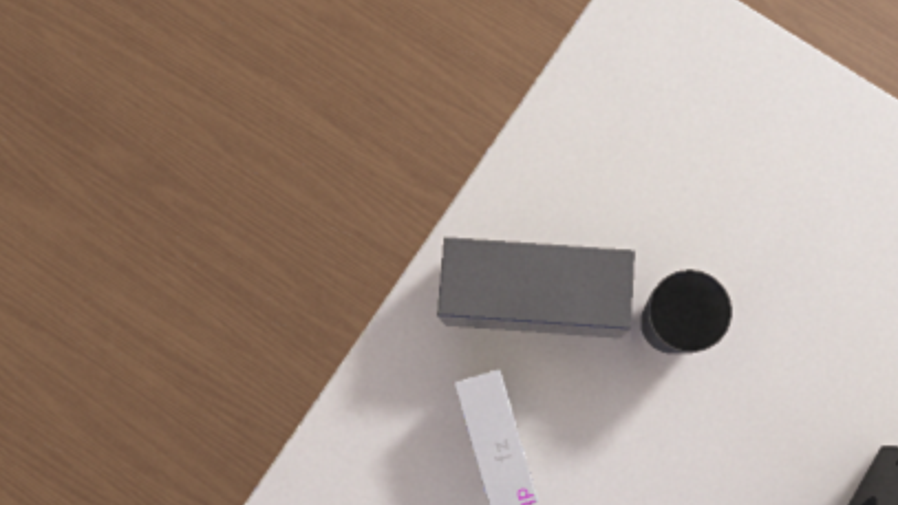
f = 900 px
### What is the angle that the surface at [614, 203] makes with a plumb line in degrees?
90°

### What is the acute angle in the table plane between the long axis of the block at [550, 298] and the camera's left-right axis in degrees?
5°

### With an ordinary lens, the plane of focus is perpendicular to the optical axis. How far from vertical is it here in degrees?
78°

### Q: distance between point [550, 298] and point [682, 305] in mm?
102 mm

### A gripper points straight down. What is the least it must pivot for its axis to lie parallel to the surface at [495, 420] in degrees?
90°

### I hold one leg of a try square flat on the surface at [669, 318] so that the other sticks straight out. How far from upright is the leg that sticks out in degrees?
0°

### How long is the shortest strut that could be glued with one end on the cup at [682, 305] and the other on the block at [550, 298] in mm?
8 mm

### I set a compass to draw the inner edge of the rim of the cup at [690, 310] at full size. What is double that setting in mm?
46 mm

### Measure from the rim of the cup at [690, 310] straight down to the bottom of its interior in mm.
62 mm

